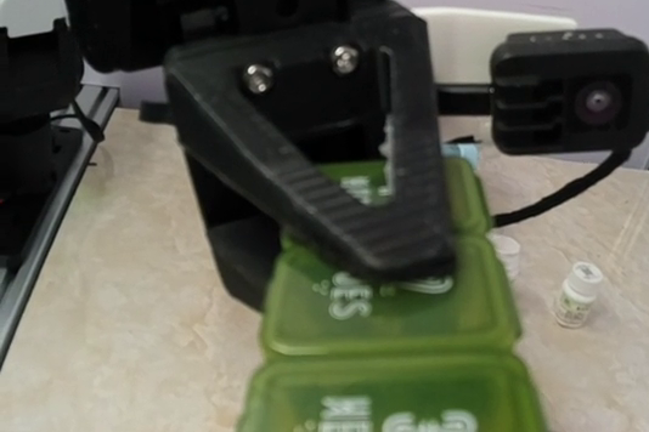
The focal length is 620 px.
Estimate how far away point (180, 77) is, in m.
0.135
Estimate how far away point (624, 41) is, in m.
0.176
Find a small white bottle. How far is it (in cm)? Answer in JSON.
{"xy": [574, 303], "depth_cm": 47.1}
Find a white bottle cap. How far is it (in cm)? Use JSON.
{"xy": [585, 279], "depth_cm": 46.2}
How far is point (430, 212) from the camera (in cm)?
10.8
